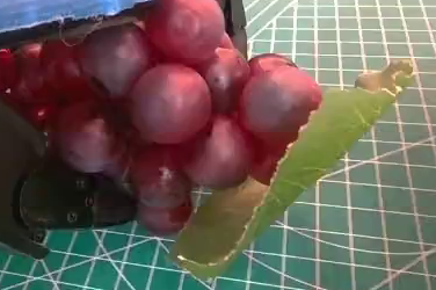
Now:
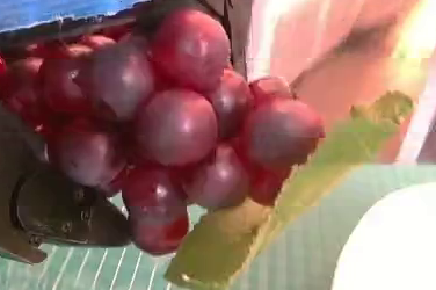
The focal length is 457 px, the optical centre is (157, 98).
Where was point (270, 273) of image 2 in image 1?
[354, 57]
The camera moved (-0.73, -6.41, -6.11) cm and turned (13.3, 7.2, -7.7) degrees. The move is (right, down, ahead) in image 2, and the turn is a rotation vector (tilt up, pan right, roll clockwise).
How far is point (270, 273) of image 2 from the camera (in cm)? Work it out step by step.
Same point in image 1: (354, 57)
Lens distortion: small
Corrected for the turn = (354, 57) rotated by (-13.3, -7.2, 7.7) degrees = (287, 185)
Disparity in y = 185 − 273 = -88 px
Pixels from centre = 185 − 98 = 87 px
Depth = (focal length × move down − pixels from centre × move ahead) ÷ disparity = (457 × (-6.41) − 87 × (-6.11)) ÷ (-88) = (-2929.37 − (-531.57)) ÷ (-88) = -2397.8 ÷ (-88) = 27.2 cm
